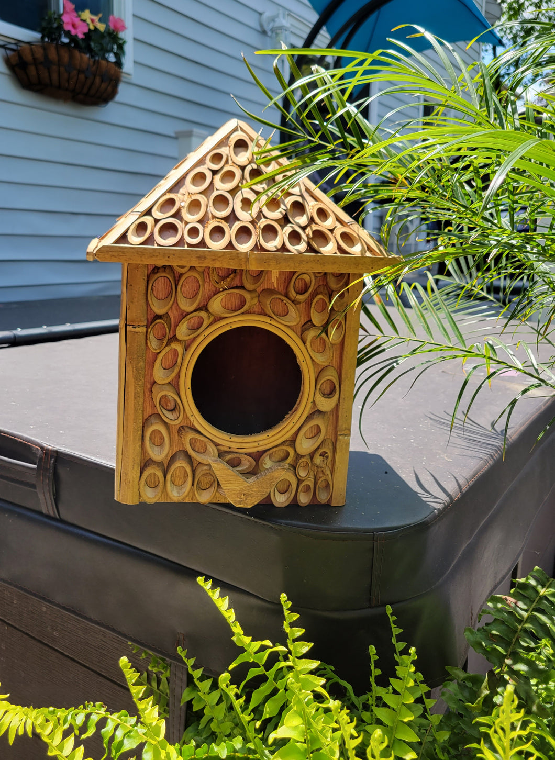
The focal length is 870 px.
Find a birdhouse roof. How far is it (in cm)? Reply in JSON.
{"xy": [237, 217], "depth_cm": 64.6}
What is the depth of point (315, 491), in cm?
71.3
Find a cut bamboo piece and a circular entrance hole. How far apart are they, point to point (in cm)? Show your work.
Cut bamboo piece: pixel (245, 485), depth ~ 68.9 cm
Circular entrance hole: pixel (245, 381), depth ~ 81.8 cm
Offset in the image plane ~ 8.2 cm
Depth offset = 81.8 - 68.9 = 12.9 cm
Straight-line distance = sqrt(offset in the image plane**2 + depth offset**2) = sqrt(8.2**2 + 12.9**2) = 15.3 cm
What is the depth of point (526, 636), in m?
0.643
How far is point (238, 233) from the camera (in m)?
0.639
